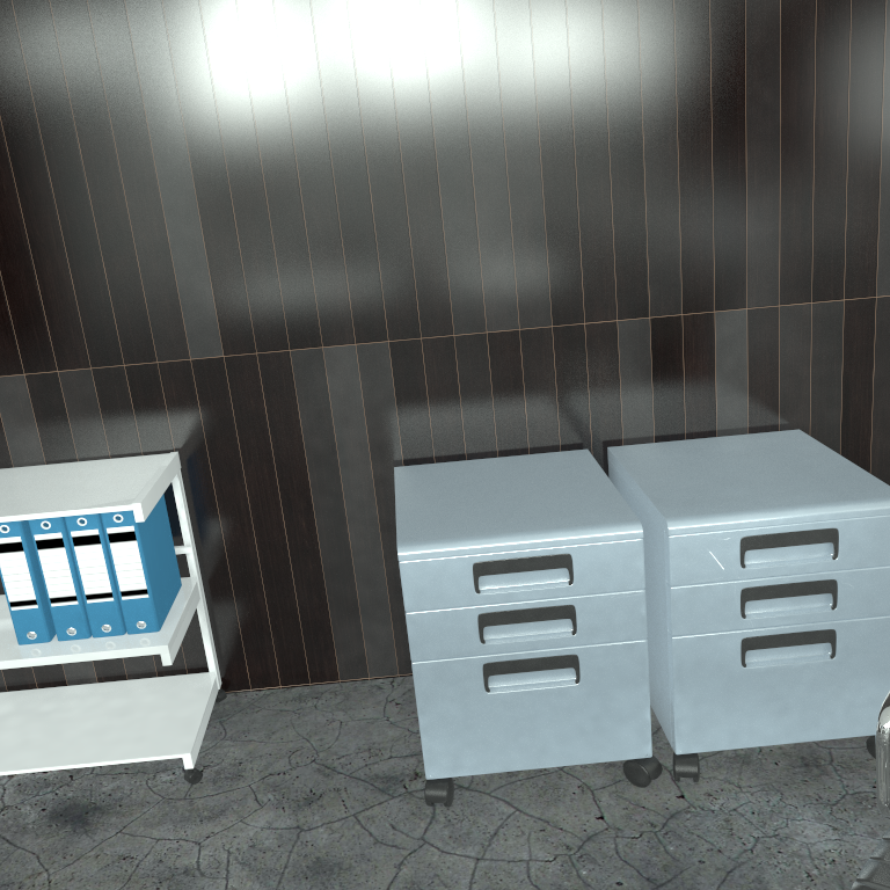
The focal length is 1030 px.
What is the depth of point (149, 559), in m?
2.269
